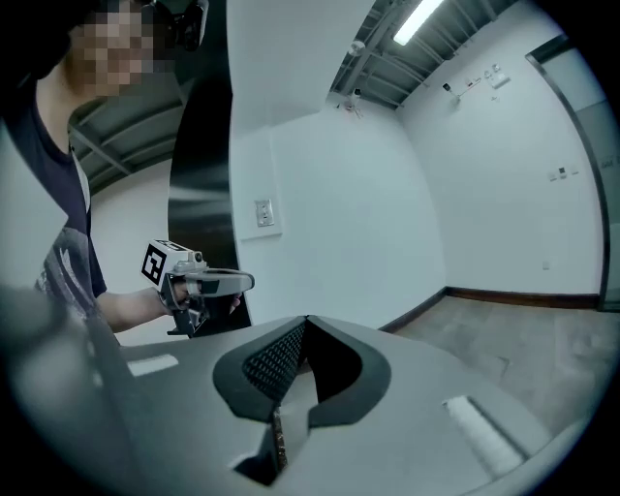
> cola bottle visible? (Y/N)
N
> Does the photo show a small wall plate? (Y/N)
Y
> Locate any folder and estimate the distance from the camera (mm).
I don't see the folder anywhere in the frame.
